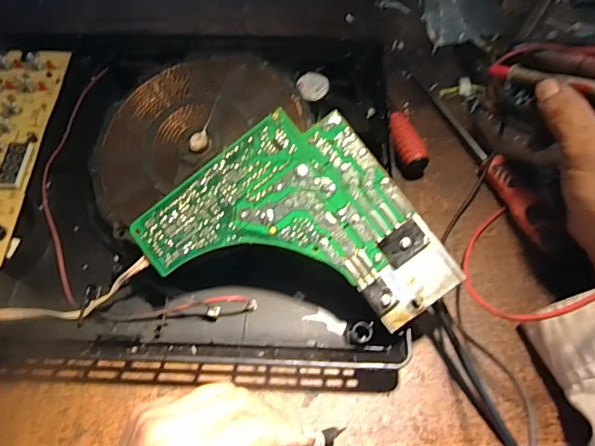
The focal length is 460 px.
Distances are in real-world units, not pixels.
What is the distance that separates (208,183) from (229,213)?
0.083 feet

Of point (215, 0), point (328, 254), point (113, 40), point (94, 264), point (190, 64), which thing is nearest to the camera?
point (328, 254)

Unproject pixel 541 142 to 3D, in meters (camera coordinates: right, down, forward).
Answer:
(0.178, -0.058, 0.337)

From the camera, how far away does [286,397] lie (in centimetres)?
31.8

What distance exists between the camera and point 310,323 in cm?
33.4

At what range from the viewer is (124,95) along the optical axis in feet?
1.321

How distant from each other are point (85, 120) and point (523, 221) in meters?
0.374

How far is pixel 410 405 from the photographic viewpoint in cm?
31.6

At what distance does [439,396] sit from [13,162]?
14.68 inches

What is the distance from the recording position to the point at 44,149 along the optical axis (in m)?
0.380

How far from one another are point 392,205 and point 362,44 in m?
0.207

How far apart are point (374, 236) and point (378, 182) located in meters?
0.036

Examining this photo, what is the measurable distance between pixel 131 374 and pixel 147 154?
0.557 ft

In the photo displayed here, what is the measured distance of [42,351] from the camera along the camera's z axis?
0.324 metres

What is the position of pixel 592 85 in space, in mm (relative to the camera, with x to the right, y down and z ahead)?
(192, -90, 301)

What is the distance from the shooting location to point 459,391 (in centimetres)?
32.2

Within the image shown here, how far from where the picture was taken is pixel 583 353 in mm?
292

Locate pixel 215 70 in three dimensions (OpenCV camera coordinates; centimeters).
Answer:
(-7.0, -13.1, 39.1)

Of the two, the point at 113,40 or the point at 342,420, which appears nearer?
the point at 342,420

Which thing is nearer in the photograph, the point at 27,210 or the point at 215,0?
the point at 27,210

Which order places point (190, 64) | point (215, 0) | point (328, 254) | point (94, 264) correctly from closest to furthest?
point (328, 254)
point (94, 264)
point (190, 64)
point (215, 0)

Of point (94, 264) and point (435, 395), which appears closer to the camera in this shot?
point (435, 395)

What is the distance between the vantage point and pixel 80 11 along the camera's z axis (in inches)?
18.90
